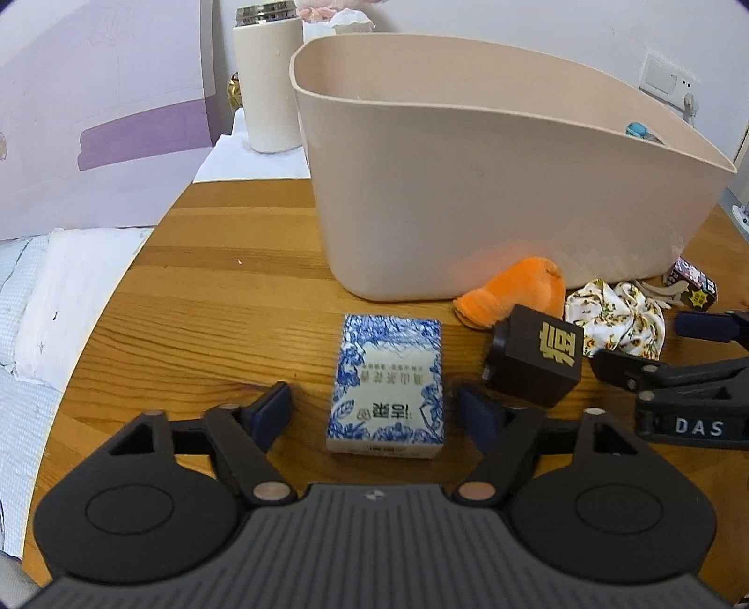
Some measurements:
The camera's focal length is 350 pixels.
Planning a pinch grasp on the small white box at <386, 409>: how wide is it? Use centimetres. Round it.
The width across the small white box at <386, 409> works out to 4 centimetres.
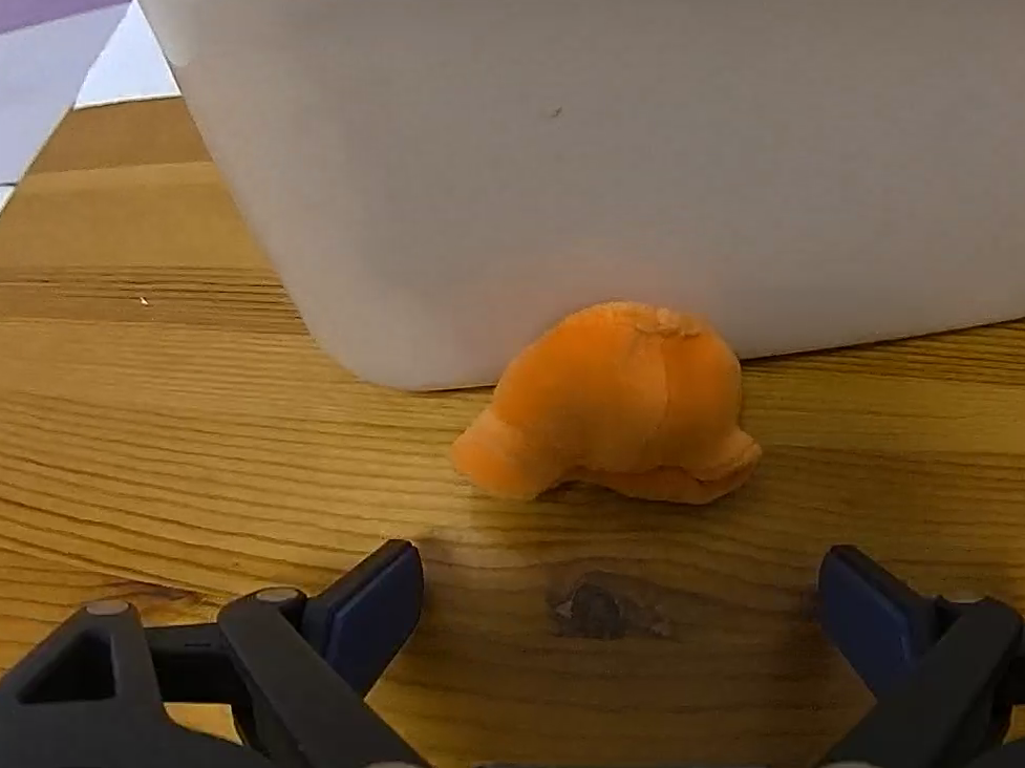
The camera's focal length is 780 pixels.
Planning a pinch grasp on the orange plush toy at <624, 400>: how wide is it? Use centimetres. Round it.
The width across the orange plush toy at <624, 400> works out to 5 centimetres.
